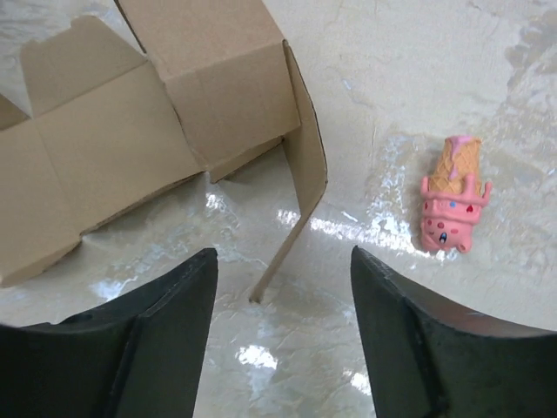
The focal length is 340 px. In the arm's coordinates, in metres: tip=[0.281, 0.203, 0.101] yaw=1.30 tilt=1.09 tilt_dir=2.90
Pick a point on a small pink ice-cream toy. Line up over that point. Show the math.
Small pink ice-cream toy: at (452, 198)
Going straight down, the gripper lands at: (291, 267)
Error right in the image ≈ 0.098 m
Error up in the image ≈ 0.039 m
Image right, in the arm's axes = (cos(yaw), sin(yaw)) = (cos(1.30), sin(1.30)) = (0.267, 0.964)
Image up, in the arm's axes = (-sin(yaw), cos(yaw)) = (-0.964, 0.267)
Move = error right · image right + error up · image up = 0.098 · (0.267, 0.964) + 0.039 · (-0.964, 0.267) = (-0.011, 0.105) m
New position = tip + move = (0.281, 0.203) + (-0.011, 0.105) = (0.270, 0.308) m
Length of the move = √((-0.011)² + 0.105²) = 0.106 m
Lined up before moving (within 0.02 m)? 0.106 ≥ 0.02, so no
